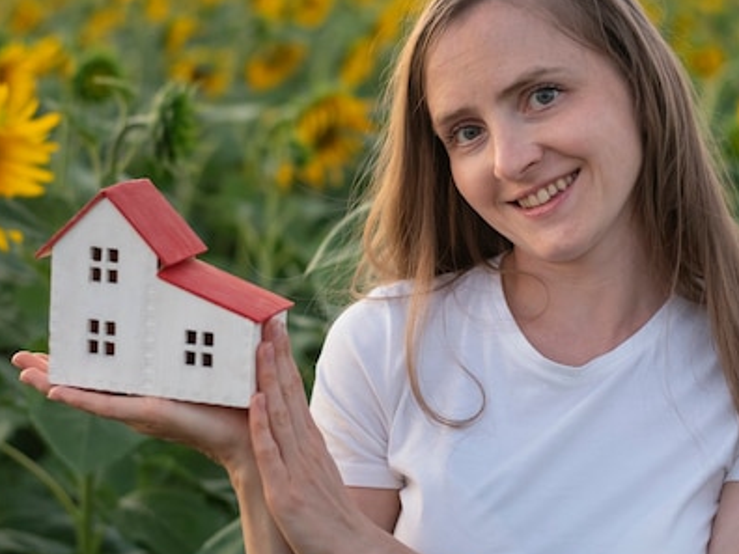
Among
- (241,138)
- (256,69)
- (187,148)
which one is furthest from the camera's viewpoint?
(256,69)

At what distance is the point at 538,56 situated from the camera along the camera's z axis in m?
1.50

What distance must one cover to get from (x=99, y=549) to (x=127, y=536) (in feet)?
1.32

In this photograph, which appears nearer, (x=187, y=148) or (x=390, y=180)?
(x=390, y=180)

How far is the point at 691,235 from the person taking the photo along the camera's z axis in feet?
5.43

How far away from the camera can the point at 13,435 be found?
287 cm

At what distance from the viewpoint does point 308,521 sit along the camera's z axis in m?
1.38

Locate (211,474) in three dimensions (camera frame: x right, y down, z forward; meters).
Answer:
(-0.23, 0.29, 2.23)

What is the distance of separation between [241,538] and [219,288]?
0.52 metres

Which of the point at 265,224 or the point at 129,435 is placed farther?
the point at 265,224

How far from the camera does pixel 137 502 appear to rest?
212 centimetres

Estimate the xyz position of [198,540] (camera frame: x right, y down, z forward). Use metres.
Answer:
(-0.24, 0.36, 2.09)

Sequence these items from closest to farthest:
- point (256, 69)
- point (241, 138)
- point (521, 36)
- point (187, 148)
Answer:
point (521, 36) < point (187, 148) < point (241, 138) < point (256, 69)

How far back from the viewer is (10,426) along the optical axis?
209cm

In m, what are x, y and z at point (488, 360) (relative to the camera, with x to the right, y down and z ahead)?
(0.13, 0.09, 1.63)

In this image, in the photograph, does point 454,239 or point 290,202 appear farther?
point 290,202

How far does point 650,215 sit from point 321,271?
576 millimetres

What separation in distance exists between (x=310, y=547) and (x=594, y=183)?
0.45 m

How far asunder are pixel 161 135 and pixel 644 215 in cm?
70

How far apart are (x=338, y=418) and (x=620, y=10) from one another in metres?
0.53

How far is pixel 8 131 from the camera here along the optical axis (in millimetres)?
2104

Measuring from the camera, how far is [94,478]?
2061 millimetres

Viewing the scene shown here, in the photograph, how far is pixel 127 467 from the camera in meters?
2.18
